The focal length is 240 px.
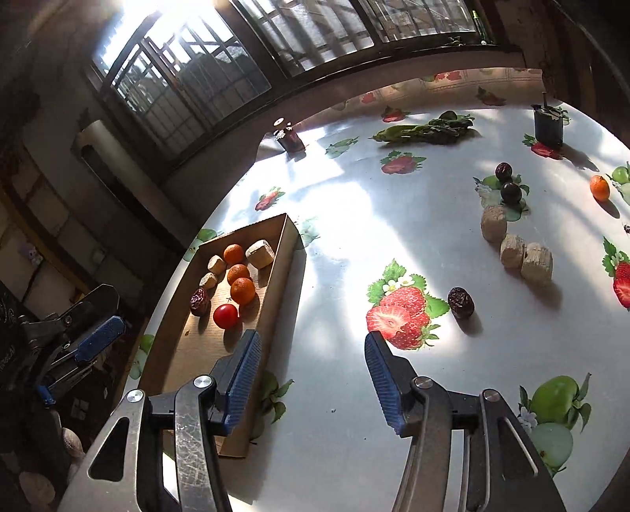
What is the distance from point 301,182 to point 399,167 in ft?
0.649

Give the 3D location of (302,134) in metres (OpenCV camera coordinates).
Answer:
(-0.025, -0.410, 0.641)

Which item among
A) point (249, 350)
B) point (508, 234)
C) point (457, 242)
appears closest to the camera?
point (249, 350)

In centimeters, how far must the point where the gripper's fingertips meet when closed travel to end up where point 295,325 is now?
12.1

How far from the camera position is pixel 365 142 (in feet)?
1.466

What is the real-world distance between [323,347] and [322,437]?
0.083m

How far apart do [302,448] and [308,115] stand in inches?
55.03

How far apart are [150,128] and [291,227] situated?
2196mm

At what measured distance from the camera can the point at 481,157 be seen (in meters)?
0.260

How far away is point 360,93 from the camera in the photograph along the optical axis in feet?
3.160

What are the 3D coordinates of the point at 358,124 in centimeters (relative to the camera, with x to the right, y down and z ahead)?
(12.2, -38.2, 53.5)

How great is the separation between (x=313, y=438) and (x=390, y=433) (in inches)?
2.48

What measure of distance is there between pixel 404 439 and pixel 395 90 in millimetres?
688

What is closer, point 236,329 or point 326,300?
point 326,300

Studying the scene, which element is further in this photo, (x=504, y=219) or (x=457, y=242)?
(x=457, y=242)

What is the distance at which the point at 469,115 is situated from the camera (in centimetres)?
34.3

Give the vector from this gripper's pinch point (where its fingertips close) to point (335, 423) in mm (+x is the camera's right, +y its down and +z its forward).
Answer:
(18, 84, 35)

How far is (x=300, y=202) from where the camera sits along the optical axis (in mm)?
401

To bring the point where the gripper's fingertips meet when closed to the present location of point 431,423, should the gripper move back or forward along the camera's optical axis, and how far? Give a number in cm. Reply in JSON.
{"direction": "back", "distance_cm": 7.5}

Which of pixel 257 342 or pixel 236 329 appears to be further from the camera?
pixel 236 329

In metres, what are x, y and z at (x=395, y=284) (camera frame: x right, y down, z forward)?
(0.079, 0.012, 0.218)

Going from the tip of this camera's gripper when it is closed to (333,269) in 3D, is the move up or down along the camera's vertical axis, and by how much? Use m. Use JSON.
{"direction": "up", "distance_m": 0.039}

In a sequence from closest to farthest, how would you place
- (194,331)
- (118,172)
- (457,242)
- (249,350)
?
(249,350)
(457,242)
(194,331)
(118,172)

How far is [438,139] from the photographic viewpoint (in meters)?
0.324

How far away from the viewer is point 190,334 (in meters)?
0.321

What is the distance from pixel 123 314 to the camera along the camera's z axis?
4.830 feet

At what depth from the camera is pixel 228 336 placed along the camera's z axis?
10.93 inches
